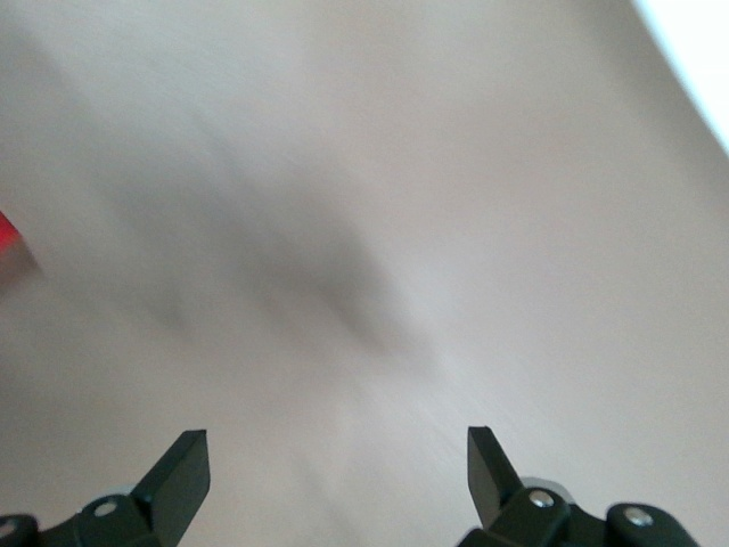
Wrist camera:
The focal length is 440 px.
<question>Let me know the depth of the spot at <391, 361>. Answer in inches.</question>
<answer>9.2 in.</answer>
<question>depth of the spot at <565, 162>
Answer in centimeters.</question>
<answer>23.8 cm.</answer>
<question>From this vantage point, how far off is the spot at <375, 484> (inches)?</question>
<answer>9.2 in.</answer>
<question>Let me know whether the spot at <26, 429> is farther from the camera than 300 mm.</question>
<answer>No.</answer>
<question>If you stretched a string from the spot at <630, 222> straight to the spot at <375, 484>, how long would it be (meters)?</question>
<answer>0.199 m.</answer>
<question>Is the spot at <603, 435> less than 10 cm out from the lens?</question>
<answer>No.</answer>
